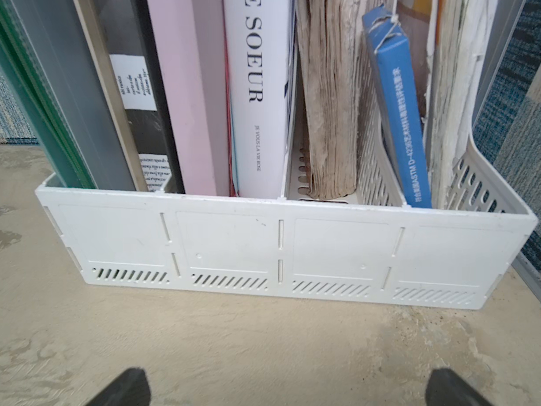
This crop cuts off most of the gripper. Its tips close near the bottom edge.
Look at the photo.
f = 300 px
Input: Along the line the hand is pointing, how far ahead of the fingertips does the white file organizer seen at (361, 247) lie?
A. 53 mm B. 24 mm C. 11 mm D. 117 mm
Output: D. 117 mm
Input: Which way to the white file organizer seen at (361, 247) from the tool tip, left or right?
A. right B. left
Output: A. right
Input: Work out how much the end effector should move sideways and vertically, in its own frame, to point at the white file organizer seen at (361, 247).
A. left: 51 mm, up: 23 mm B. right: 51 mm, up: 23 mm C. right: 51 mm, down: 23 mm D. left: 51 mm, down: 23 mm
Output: C. right: 51 mm, down: 23 mm
